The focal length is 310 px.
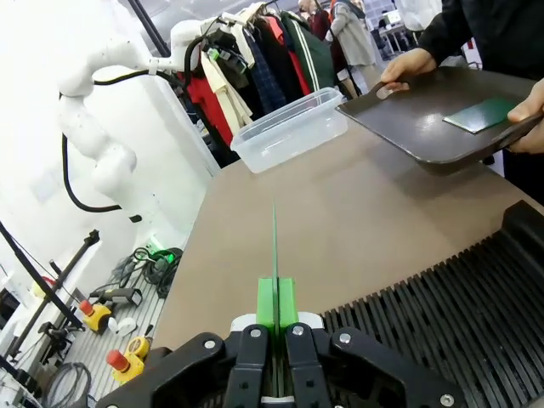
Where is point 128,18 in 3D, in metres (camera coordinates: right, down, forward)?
(-1.083, -1.448, 1.810)

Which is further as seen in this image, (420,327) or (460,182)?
(460,182)

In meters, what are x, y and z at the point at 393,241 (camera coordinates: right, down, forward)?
(0.160, 0.041, 0.383)

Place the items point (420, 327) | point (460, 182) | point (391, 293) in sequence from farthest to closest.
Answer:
point (460, 182)
point (391, 293)
point (420, 327)

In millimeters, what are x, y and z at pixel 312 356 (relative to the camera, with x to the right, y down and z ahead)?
(14, 52, 101)

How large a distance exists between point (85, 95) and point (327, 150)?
785 millimetres

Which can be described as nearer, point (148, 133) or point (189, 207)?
point (148, 133)

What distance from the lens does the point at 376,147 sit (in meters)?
0.644

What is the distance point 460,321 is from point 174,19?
16.996ft

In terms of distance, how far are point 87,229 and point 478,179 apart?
8.350 ft

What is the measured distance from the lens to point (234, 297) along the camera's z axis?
44.4 cm

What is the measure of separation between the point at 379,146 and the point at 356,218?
248 millimetres

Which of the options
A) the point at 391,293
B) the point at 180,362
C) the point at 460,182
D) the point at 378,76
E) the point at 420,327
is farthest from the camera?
the point at 378,76

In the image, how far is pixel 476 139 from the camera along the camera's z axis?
31.9 centimetres

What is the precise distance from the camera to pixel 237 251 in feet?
1.815

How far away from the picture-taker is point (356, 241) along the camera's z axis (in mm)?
421

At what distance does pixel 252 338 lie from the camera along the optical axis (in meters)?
0.114

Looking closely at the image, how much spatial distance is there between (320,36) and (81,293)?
3.041 metres

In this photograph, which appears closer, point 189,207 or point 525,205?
point 525,205

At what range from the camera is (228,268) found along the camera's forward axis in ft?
1.708

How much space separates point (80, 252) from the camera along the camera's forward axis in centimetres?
120.3

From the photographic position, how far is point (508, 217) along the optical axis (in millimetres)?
261

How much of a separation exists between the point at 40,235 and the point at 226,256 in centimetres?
258.8
